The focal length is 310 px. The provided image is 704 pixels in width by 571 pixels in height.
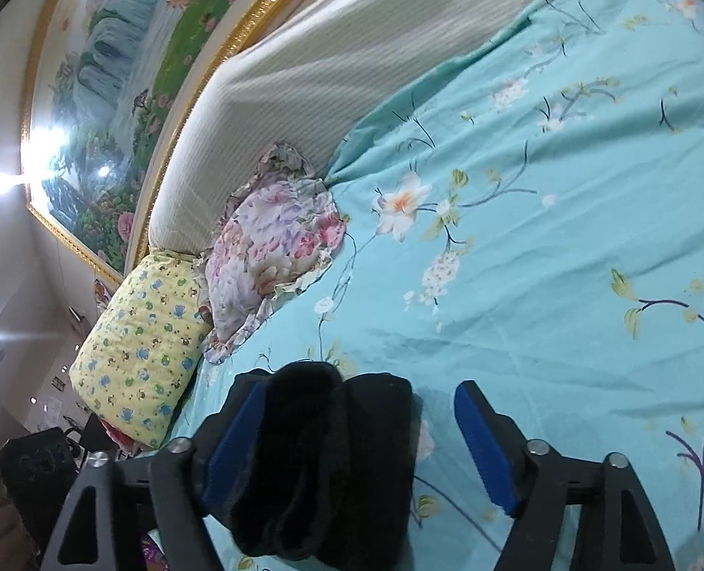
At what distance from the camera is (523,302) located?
6.09 inches

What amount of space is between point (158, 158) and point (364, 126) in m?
0.755

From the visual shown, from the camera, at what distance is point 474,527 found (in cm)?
9.9

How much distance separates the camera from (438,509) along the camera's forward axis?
0.398ft

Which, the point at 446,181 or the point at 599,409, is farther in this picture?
the point at 446,181

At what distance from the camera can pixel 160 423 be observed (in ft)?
1.922

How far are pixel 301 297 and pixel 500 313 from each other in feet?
1.159

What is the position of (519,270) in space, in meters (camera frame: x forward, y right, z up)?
(0.171, 0.104, 0.011)

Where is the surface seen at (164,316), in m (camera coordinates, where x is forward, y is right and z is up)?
(0.693, -0.489, -0.075)

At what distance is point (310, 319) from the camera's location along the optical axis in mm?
402

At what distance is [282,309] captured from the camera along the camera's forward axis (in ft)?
1.670

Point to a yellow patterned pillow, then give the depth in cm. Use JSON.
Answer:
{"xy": [141, 353], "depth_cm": 63.4}

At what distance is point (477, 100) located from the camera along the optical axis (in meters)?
0.348

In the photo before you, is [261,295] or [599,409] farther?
[261,295]

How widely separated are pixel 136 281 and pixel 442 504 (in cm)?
93.3

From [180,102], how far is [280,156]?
1.551 ft

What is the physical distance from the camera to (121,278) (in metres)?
1.332

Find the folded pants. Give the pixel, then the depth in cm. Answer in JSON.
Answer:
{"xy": [326, 467], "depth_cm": 12.9}

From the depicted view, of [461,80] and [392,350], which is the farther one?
[461,80]
